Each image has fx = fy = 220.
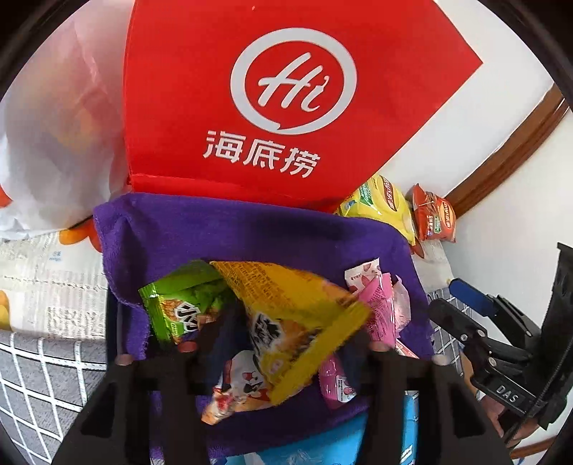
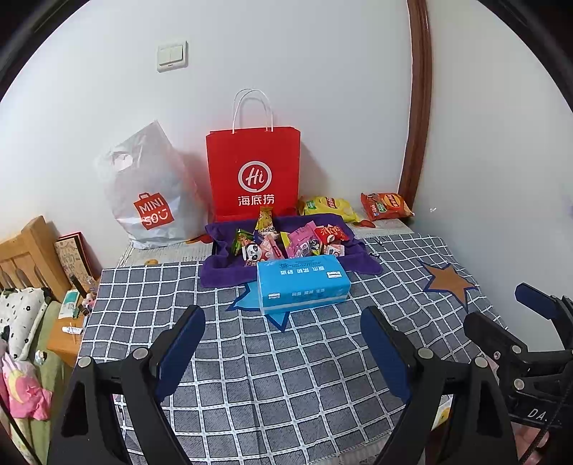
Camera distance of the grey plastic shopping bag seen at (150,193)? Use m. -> 0.446 meters
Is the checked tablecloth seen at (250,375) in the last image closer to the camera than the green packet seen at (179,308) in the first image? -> no
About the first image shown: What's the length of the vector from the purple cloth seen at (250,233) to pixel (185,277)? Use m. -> 0.099 meters
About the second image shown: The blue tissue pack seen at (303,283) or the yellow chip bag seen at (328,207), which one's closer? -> the blue tissue pack
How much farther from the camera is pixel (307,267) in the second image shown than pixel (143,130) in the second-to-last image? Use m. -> 0.272 meters
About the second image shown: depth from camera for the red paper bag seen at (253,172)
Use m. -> 0.527 meters
